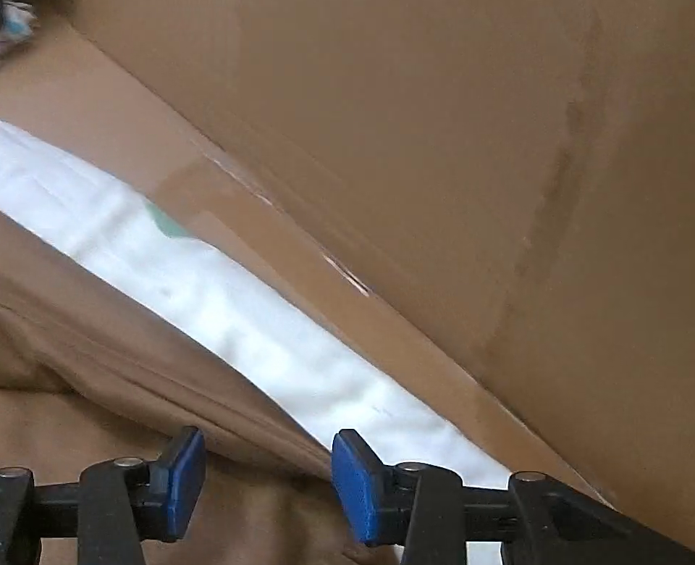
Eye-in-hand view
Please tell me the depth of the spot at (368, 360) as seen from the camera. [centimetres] The spot at (368, 360) appears at a camera distance of 24.9 centimeters.
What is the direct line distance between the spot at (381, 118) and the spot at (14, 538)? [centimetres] The distance separating the spot at (381, 118) and the spot at (14, 538) is roughly 19.9 centimeters.
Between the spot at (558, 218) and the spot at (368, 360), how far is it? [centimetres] From the spot at (368, 360) to the spot at (558, 218) it is 11.8 centimeters.
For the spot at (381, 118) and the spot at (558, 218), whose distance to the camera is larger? Given the spot at (381, 118) and the spot at (558, 218), the farther one from the lens is the spot at (381, 118).
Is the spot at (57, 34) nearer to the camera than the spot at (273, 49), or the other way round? Looking at the spot at (273, 49) and the spot at (57, 34), the camera sits closer to the spot at (273, 49).
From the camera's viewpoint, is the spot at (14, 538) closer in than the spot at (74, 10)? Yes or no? yes
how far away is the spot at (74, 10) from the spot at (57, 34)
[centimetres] The spot at (57, 34) and the spot at (74, 10) are 3.1 centimeters apart.
